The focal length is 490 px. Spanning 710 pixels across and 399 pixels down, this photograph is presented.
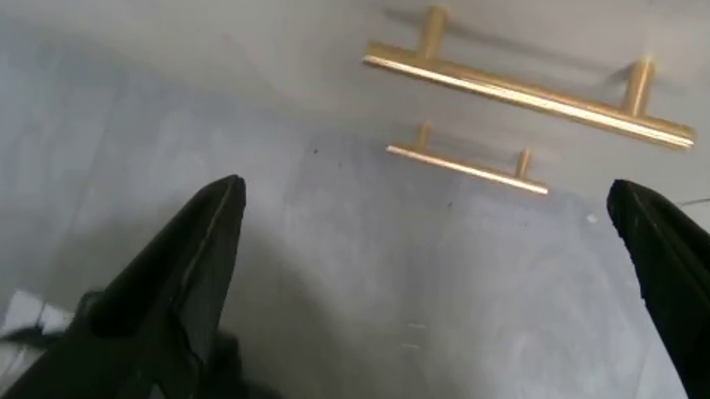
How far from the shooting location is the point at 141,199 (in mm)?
698

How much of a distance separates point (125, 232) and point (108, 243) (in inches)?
1.09

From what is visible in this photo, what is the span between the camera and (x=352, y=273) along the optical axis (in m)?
0.655

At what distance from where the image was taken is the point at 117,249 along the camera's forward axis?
69.6 cm

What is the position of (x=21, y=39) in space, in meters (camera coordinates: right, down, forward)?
(-0.476, -0.230, 0.738)

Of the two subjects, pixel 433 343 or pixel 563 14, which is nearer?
pixel 563 14

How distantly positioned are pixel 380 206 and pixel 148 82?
372 millimetres

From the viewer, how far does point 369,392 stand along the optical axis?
643 millimetres

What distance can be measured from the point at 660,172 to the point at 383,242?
1.151ft

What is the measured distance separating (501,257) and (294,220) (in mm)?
283

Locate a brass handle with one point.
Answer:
[531, 83]

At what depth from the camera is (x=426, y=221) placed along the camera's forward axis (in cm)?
64.7

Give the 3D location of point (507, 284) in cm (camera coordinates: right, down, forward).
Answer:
(20.3, 11.2, 62.8)

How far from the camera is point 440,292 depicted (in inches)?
25.12

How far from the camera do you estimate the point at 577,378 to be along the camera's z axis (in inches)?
23.86

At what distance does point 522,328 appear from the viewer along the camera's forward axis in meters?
0.621

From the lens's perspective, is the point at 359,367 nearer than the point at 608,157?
No
